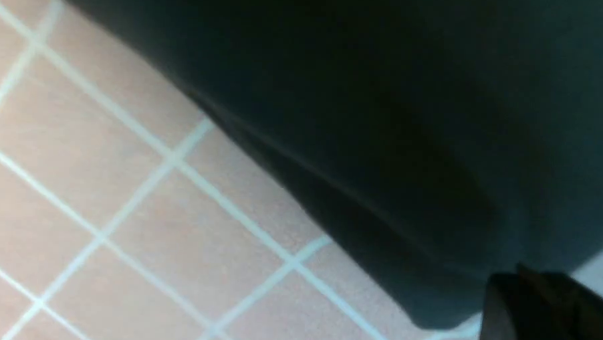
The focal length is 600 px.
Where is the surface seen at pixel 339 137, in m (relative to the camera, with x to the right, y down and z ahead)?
(0.010, -0.009, 0.159)

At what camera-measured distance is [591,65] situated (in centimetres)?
13.9

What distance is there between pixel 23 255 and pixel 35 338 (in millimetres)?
35

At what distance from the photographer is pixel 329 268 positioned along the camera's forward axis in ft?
0.608

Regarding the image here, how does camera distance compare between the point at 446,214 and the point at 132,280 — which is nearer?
the point at 446,214

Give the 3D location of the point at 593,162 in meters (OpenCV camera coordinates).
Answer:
(0.072, -0.002, 0.149)

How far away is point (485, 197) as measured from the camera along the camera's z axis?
15.8 centimetres

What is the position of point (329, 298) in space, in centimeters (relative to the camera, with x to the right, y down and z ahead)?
(0.9, 4.0, 19.0)

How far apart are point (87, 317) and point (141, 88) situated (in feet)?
0.292

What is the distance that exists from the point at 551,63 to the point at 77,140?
0.430 feet

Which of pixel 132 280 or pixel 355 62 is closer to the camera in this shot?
pixel 355 62

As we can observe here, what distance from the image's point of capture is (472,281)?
0.168 metres

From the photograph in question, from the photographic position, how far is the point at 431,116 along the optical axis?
0.154 meters

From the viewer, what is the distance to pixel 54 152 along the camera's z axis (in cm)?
18.3

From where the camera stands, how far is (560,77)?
14.2 centimetres

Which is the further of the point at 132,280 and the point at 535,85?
the point at 132,280

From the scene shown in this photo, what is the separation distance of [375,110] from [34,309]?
0.141m

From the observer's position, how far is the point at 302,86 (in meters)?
0.156

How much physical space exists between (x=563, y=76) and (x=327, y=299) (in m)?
0.096

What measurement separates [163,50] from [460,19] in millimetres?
76

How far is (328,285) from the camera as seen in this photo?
0.618 feet
